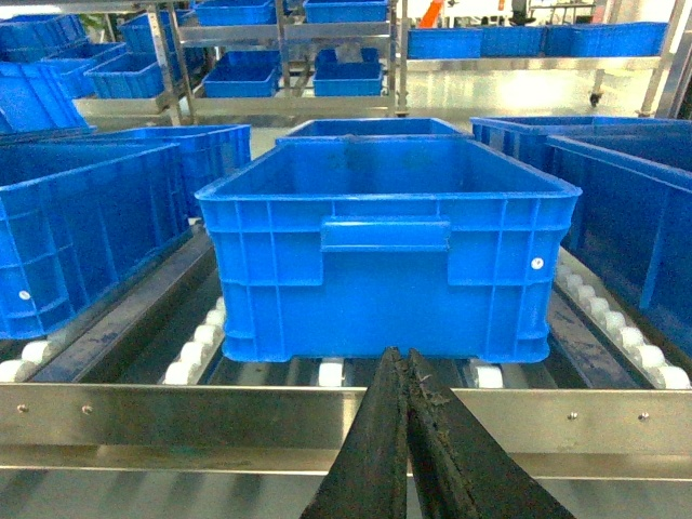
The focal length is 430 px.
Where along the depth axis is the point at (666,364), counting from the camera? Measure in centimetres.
41.9 centimetres
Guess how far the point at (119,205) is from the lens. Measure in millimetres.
587 millimetres
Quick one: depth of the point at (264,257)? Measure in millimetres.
371 millimetres
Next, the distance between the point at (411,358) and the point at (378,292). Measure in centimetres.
26.5 centimetres
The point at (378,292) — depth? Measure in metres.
0.381 metres
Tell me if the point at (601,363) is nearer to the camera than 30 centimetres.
no
